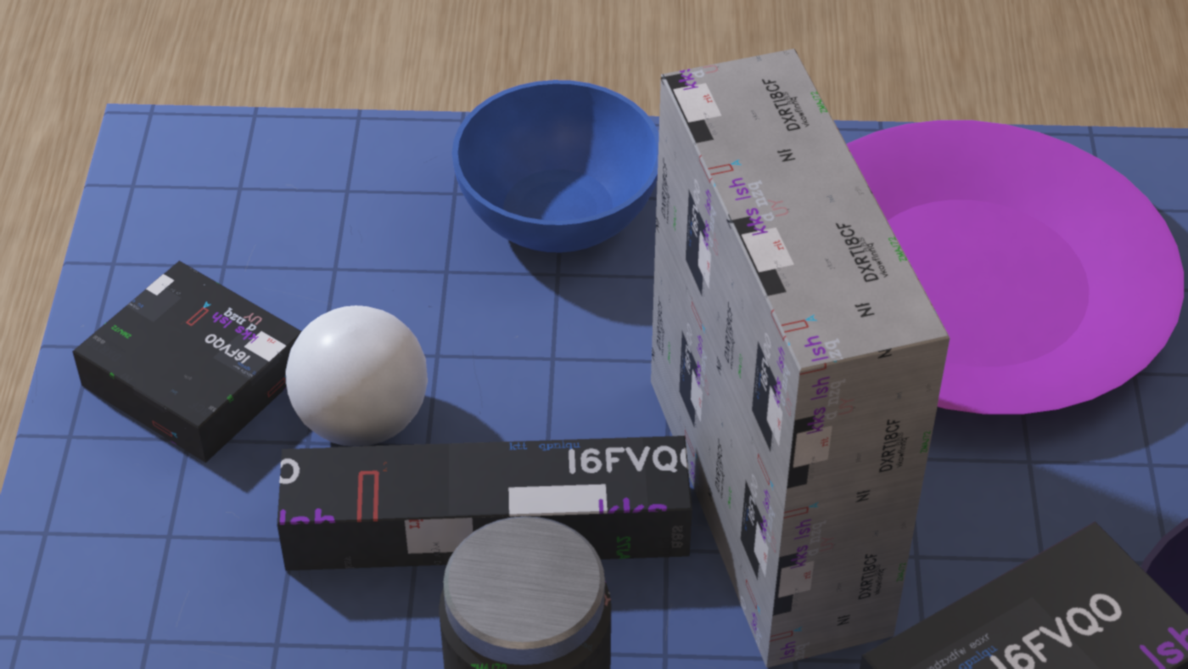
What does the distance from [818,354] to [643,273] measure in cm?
31.3

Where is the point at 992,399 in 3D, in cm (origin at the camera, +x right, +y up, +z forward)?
(19.1, -3.1, 102.7)

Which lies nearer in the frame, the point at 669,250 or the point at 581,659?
the point at 581,659

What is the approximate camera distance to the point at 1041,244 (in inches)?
43.87

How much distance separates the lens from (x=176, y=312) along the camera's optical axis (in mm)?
1050

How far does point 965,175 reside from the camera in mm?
1141

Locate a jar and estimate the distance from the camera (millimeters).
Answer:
(525, 599), 848 millimeters

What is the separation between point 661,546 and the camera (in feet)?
3.21

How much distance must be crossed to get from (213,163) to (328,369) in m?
0.22

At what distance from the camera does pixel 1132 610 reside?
76.4 centimetres

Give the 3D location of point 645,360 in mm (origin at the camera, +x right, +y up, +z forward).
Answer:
(26, -13, 1066)

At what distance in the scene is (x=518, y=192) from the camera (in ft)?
3.74

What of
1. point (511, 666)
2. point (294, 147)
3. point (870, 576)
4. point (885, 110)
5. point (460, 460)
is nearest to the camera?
point (511, 666)

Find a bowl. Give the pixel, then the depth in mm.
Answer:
(557, 163), 1150 mm

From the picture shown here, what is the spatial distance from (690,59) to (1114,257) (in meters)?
1.38

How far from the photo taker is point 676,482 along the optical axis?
3.177 ft

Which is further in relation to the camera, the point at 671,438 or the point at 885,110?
the point at 885,110

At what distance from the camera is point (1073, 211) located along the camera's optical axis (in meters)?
1.12

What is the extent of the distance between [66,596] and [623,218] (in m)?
0.33
